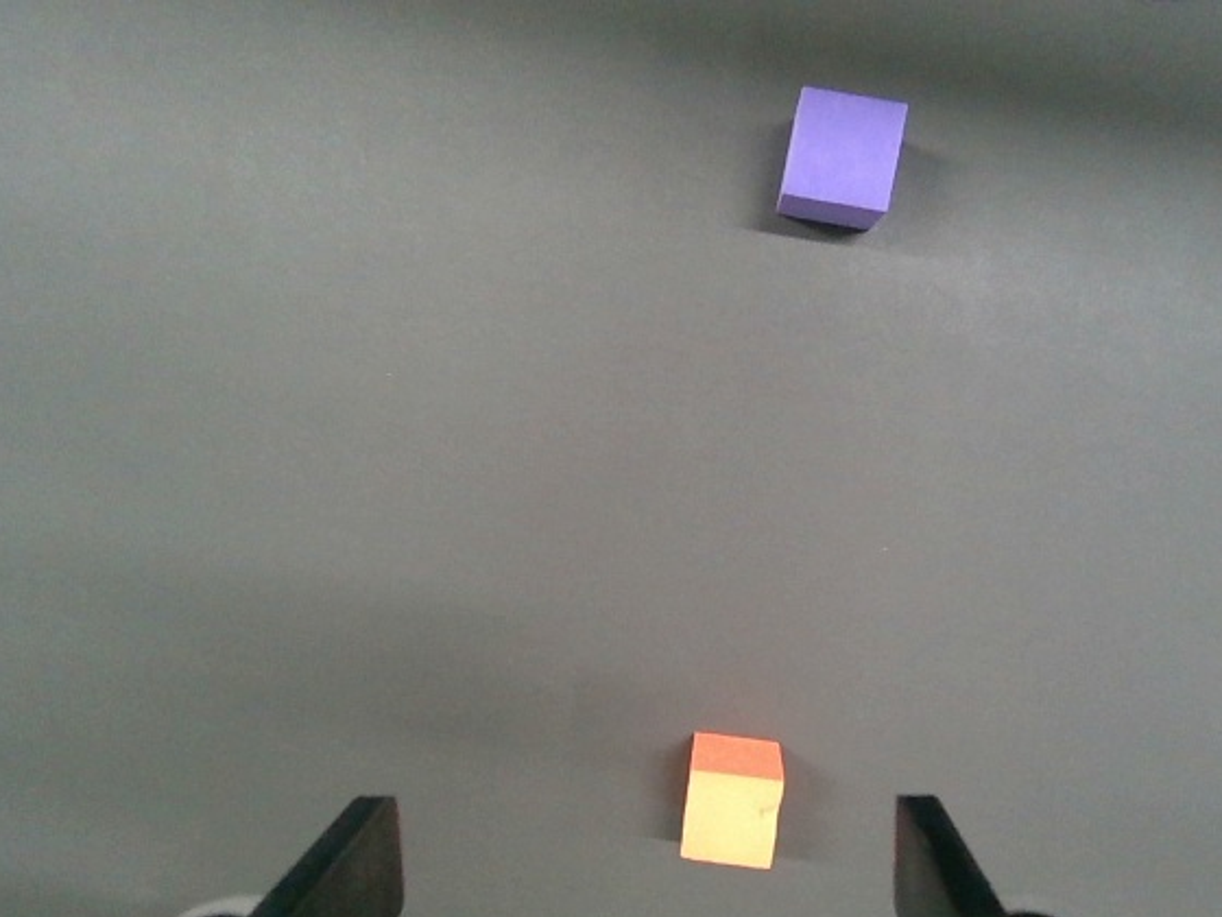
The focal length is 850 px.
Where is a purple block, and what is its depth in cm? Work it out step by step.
Position in the image: (847, 136)
Opposite edges: (788, 149), (895, 169)
Size in pixels = √((895 − 788)² + (169 − 149)²) = 109 px
Real size ≈ 6.1 cm
Distance = focal length × real size ÷ size in pixels = 850 × 6.1 ÷ 109 = 47.6 cm
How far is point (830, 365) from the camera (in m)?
0.550
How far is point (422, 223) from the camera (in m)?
0.547
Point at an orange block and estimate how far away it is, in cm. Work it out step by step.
Position in the image: (736, 773)
Opposite edges: (726, 862), (741, 739)
Size in pixels = √((741 − 726)² + (862 − 739)²) = 124 px
Real size ≈ 8.1 cm
Distance = focal length × real size ÷ size in pixels = 850 × 8.1 ÷ 124 = 55.5 cm
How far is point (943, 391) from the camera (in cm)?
54.9
